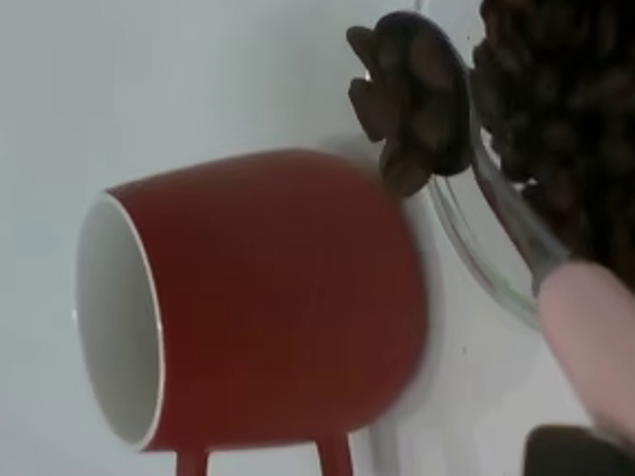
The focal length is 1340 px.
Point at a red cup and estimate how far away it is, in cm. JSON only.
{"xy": [252, 300], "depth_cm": 37.9}
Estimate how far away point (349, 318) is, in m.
0.391
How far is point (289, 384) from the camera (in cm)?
38.8
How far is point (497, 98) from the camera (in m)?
0.251
